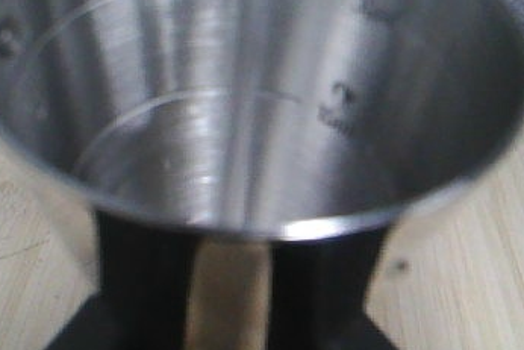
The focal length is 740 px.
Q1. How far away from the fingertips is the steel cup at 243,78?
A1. Estimated at 0.046 metres.

